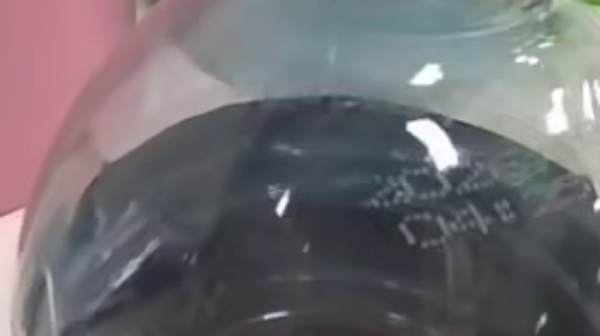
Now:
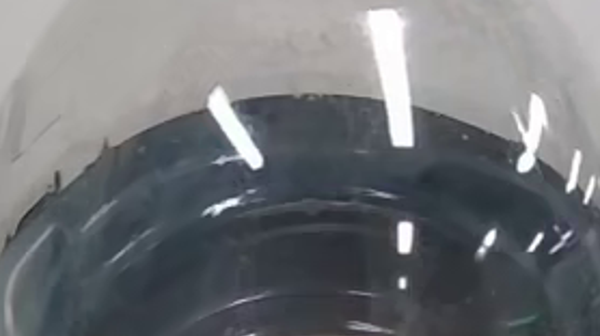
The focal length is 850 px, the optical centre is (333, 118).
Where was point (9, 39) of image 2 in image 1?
out of view
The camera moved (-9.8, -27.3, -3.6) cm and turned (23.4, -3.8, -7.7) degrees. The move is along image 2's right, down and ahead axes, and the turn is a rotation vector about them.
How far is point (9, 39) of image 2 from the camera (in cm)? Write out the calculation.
Match in image 1: out of view, so can't triangulate
Estimated depth: about 29.9 cm
